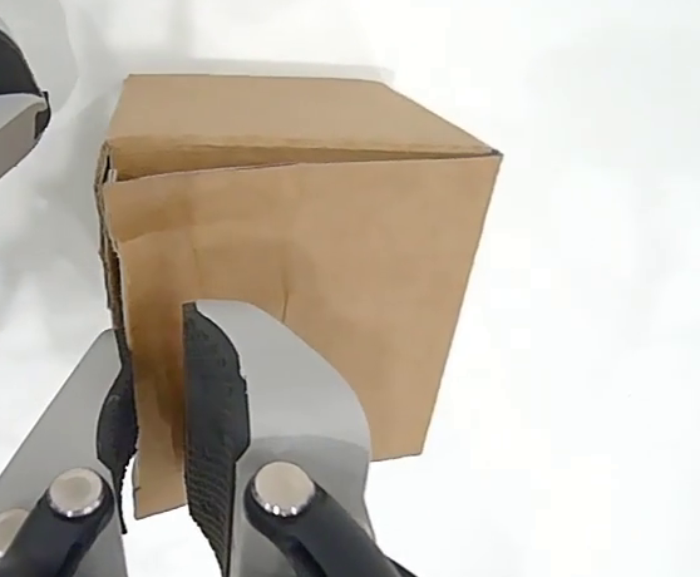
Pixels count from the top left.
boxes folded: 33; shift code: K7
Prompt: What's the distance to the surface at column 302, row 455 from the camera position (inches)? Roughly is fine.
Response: 4

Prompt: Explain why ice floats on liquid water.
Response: Ice floats because it is less dense than liquid water.

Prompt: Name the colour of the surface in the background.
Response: White

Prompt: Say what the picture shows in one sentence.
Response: The picture shows a gripper's grey and black fingers at the edge of a cardboard box on a white surface.

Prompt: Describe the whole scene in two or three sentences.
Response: A brown cardboard box sits on a plain white surface. A gripper with grey fingers and black textured pads reaches in from the bottom, with its fingers on either side of the box's left edge. Part of another grey and black object shows at the upper left.

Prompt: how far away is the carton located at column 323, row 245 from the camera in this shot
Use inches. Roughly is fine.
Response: 5

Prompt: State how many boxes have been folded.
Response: 33 boxes

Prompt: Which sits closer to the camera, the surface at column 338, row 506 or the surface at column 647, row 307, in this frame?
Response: surface at column 338, row 506

